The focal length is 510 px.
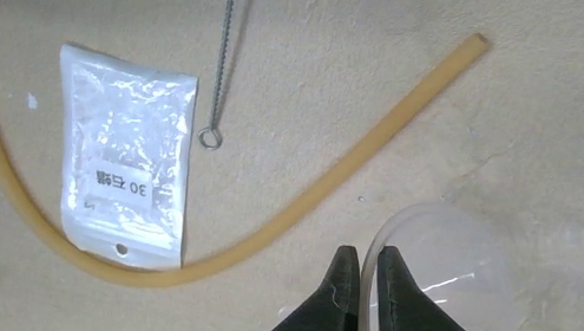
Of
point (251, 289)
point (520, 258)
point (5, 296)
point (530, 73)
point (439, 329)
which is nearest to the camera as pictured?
point (439, 329)

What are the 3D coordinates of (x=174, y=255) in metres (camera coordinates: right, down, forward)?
(-0.054, 0.043, 0.250)

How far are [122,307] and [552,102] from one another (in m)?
0.225

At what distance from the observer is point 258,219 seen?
231mm

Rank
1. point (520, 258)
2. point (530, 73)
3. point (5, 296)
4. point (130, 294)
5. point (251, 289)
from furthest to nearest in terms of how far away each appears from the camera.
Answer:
point (5, 296), point (130, 294), point (251, 289), point (520, 258), point (530, 73)

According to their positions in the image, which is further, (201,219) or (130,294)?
(130,294)

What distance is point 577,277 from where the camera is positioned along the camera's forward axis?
192 mm

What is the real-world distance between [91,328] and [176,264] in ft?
0.234

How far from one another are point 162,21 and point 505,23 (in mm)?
132

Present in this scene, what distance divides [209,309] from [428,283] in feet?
0.358

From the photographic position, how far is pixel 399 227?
21.0 cm

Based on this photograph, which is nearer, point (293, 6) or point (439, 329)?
point (439, 329)

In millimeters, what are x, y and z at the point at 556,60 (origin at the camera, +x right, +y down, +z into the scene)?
(94, -38, 173)

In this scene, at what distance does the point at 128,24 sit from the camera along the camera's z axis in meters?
0.222

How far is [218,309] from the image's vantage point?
0.832ft

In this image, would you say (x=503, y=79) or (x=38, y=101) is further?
(x=38, y=101)

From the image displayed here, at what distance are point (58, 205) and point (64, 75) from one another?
6.5 centimetres

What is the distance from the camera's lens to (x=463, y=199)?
19.8 centimetres

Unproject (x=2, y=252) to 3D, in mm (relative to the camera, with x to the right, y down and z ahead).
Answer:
(-146, 45, 284)

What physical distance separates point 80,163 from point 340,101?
125 mm

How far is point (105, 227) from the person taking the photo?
0.840 ft

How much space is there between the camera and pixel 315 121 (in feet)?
0.685

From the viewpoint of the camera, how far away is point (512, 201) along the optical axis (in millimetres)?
192
